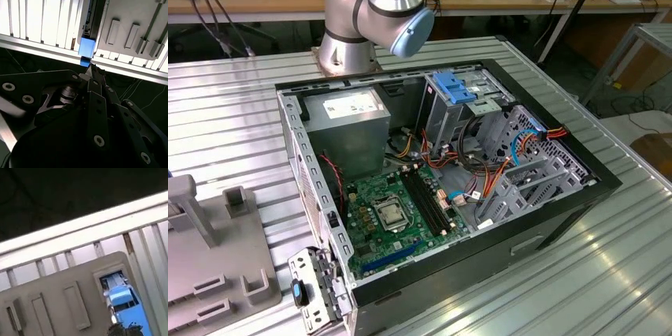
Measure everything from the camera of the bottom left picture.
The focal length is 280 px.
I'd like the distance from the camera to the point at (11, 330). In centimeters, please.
About 37 centimeters
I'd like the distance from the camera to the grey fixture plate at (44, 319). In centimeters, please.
About 37 centimeters
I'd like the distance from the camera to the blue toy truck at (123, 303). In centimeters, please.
About 22 centimeters
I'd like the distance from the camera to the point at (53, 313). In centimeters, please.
About 37 centimeters
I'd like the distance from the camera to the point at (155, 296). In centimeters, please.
About 37 centimeters
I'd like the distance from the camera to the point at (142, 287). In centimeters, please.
About 38 centimeters
